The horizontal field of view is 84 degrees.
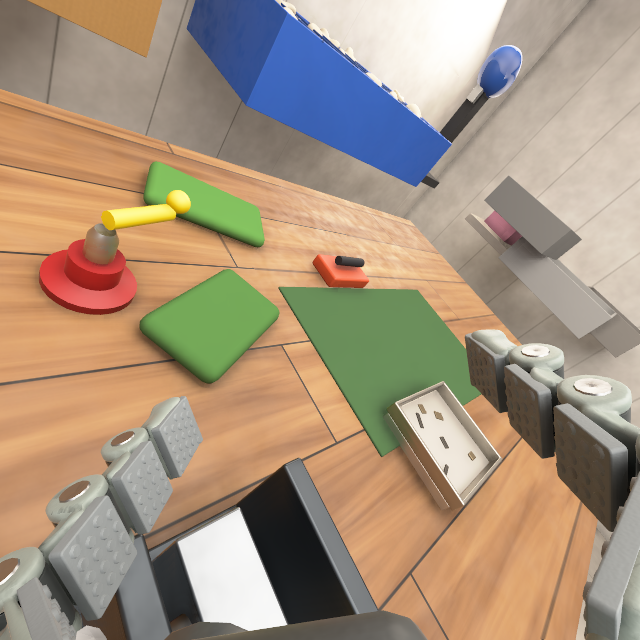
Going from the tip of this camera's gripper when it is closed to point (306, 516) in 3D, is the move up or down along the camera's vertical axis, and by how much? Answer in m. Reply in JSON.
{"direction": "down", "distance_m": 0.082}

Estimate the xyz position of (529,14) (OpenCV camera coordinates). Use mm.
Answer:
(1075, -1567, 1809)

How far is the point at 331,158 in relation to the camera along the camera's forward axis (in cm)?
190.2

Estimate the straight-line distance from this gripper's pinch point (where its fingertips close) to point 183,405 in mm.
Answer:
59

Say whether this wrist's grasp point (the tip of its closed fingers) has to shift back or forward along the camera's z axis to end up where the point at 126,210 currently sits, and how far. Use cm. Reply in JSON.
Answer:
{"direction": "forward", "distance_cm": 15.0}

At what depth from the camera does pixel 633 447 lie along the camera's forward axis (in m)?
0.075

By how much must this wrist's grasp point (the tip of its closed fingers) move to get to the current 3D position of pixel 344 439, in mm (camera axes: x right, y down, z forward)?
(24, 101, 236)

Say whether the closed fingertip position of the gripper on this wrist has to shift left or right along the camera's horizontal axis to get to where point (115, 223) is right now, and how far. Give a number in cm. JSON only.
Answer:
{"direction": "left", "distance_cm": 16.9}

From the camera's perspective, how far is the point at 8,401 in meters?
0.234

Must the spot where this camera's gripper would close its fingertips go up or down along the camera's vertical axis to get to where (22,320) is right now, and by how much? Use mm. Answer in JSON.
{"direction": "up", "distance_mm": 28}

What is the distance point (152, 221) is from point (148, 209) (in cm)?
1.1

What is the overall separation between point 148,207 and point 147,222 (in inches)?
0.54

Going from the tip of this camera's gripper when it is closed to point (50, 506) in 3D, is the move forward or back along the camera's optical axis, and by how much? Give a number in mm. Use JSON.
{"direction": "back", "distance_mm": 51}

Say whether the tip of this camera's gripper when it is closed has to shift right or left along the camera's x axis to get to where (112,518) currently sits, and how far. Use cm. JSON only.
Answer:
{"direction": "left", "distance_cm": 5.9}

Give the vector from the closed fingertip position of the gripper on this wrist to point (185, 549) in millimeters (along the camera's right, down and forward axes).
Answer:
(-69, 84, 27)

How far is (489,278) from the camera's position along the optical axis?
93.29 inches

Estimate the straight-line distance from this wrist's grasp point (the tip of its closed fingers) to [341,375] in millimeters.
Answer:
304

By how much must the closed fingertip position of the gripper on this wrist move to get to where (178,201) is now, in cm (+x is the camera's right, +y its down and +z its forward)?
(-13.6, -14.1, 18.6)

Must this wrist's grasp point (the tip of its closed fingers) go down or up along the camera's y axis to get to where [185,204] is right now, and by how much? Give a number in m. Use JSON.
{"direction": "up", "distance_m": 0.139}

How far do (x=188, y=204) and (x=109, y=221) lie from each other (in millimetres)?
75
